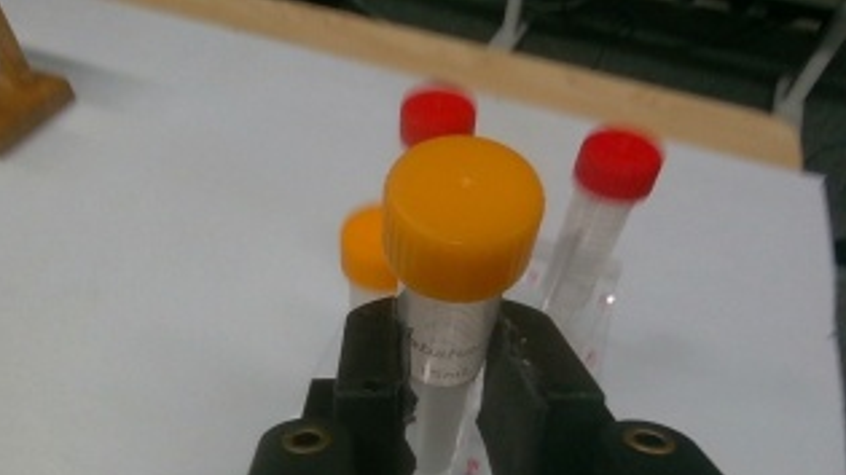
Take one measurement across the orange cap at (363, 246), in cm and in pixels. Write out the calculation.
Actual span ≈ 1.9 cm
Endpoints: (355, 210), (373, 289)
Span in pixels = sqrt((373 - 355)^2 + (289 - 210)^2) = 81 px
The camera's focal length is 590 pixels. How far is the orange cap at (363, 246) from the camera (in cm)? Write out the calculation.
Distance = focal length * actual span / span in pixels = 590 * 1.9 / 81 = 13.8 cm
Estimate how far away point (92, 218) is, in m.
0.31
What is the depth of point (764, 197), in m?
0.33
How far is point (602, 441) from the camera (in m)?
0.07
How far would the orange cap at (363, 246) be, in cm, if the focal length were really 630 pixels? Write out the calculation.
Distance = focal length * actual span / span in pixels = 630 * 1.9 / 81 = 14.8 cm
